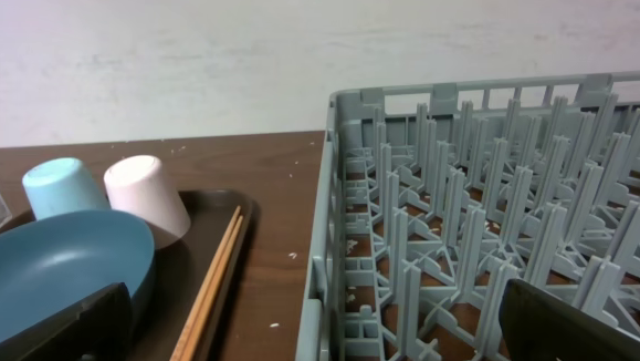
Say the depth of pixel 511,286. It's about 8.6 centimeters away.
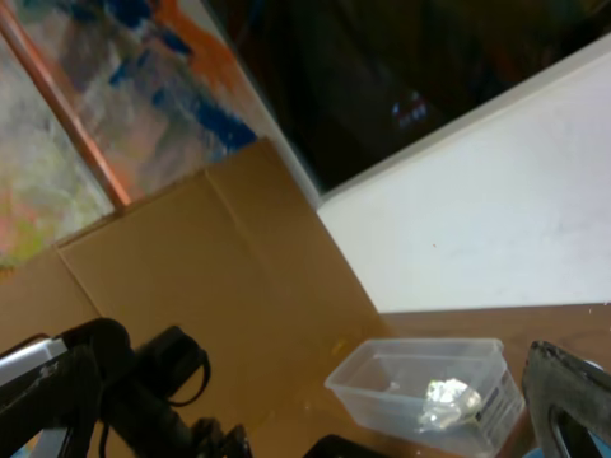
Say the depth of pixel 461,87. It's about 72.5 centimeters away.
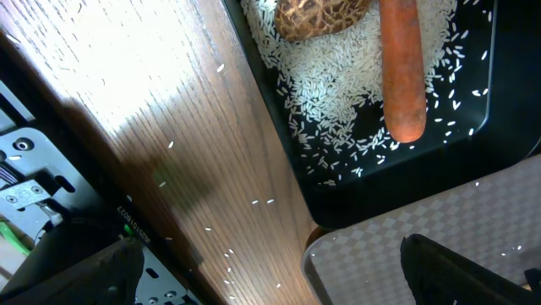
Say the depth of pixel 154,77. It's about 18.8 centimeters away.
